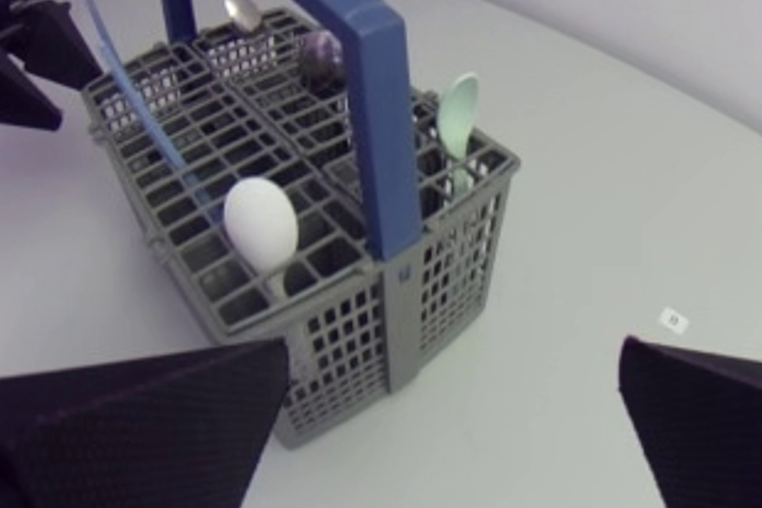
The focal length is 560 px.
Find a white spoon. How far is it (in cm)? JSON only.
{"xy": [260, 223], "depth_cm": 18.3}
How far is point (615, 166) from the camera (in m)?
0.44
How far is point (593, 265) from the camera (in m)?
0.36
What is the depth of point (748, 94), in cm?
49.6
